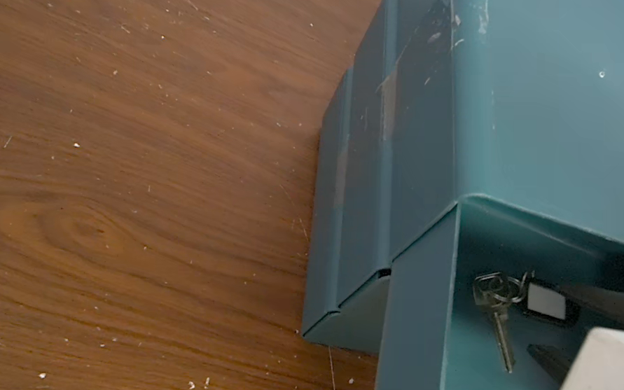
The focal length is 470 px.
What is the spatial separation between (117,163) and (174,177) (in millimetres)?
41

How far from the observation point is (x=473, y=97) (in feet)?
0.683

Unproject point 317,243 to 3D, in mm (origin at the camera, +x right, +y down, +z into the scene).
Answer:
(6, 38, 375)

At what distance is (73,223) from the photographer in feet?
1.156

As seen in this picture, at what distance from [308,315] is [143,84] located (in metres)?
0.225

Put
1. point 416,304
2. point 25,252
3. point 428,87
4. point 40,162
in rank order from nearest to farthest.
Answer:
point 416,304 < point 428,87 < point 25,252 < point 40,162

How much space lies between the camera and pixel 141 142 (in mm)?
398

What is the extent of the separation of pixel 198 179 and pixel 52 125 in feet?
0.348

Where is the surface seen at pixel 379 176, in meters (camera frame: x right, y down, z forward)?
(0.039, -0.008, 0.267)

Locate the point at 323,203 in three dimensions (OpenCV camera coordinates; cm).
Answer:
(1.1, 0.9, 38.7)

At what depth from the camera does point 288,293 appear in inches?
14.98

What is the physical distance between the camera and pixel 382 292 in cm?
25.7

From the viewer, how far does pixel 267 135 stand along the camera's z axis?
0.442 meters

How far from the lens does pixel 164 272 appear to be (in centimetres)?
35.7

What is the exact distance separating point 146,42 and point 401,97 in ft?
0.860

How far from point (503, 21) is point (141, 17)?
1.059 feet

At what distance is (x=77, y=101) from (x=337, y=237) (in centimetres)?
22.6

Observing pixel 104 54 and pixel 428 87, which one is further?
pixel 104 54

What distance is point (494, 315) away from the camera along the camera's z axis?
0.808 feet

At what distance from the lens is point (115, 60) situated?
42.4cm

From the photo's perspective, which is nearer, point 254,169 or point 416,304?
point 416,304

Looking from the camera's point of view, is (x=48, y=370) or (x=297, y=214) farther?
(x=297, y=214)

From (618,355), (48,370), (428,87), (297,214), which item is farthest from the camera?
(297,214)
